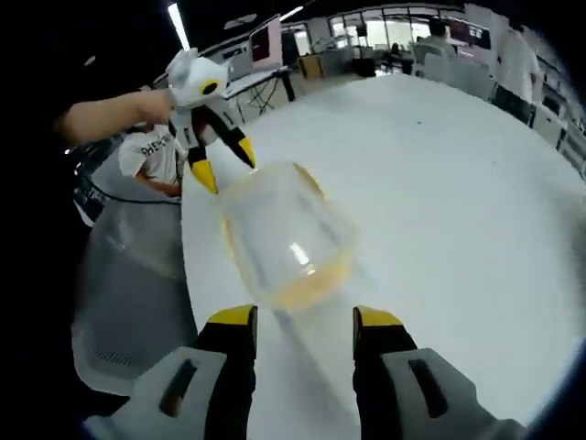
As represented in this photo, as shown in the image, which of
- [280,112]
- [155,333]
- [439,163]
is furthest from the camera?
[280,112]

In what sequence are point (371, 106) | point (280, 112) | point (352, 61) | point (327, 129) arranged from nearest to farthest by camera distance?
1. point (327, 129)
2. point (371, 106)
3. point (280, 112)
4. point (352, 61)

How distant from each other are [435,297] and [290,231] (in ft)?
0.672

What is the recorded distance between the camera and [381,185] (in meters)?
0.278

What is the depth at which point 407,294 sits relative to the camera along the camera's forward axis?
17.4 centimetres

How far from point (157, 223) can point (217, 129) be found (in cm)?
22.8

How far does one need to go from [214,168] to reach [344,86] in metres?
0.674

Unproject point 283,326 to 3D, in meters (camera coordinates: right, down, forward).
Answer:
(-0.018, 0.114, 0.191)

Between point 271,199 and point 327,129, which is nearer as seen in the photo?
point 271,199

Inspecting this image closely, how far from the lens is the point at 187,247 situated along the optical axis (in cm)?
31.3

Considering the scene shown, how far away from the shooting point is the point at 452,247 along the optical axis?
185mm

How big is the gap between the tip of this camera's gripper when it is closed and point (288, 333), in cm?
8.8

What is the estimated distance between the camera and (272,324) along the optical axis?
7.69 inches

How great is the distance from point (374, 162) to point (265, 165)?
0.226 m

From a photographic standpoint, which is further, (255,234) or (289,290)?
(255,234)

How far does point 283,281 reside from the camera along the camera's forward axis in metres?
0.226

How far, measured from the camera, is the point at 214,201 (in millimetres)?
373

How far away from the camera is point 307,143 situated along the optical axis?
41.4 cm

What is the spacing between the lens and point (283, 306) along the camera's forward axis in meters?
0.206

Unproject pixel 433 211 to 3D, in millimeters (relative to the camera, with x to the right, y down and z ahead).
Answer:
(186, -16, 223)

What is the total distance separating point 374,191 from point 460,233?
143 millimetres

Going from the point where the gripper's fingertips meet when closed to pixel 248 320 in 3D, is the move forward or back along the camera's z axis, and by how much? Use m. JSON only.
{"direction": "back", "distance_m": 0.041}

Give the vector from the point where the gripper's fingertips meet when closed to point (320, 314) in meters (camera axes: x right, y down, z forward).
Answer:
(0.010, 0.042, 0.062)

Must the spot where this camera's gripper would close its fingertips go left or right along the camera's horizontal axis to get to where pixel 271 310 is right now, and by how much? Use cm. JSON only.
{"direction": "left", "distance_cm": 4.4}

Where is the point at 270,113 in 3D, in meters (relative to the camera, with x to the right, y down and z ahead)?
(-0.113, -0.423, 0.655)

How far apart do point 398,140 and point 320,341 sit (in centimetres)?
38.6
